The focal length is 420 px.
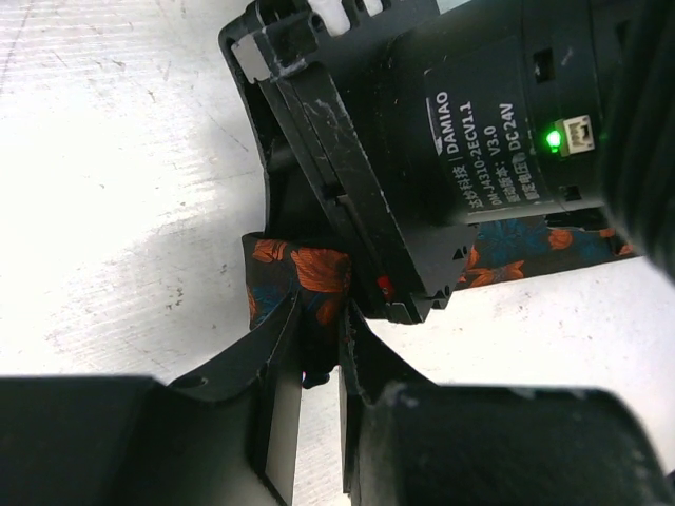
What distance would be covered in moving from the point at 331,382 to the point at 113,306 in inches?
4.57

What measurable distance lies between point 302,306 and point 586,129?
0.087 m

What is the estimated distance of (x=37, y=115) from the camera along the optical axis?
171mm

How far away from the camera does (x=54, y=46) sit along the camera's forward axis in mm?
171

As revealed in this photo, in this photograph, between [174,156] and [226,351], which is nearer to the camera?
[226,351]

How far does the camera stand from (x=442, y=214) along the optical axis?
111 mm

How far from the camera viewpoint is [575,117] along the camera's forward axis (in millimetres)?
78

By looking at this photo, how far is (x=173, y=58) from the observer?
187 millimetres

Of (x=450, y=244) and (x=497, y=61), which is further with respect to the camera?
(x=450, y=244)

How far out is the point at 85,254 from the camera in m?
0.180

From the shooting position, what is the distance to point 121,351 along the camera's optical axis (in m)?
0.188

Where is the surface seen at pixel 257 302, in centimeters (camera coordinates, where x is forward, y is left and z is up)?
(15.0, 2.8, -1.6)

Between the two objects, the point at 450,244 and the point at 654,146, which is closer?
the point at 654,146

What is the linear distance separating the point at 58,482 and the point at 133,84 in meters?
0.193

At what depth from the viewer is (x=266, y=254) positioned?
0.142 meters

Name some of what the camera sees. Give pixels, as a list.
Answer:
- tie [297, 276]

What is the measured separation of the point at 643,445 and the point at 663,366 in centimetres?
39.3

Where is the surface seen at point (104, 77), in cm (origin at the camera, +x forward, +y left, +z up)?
(17.8, 10.0, 7.8)
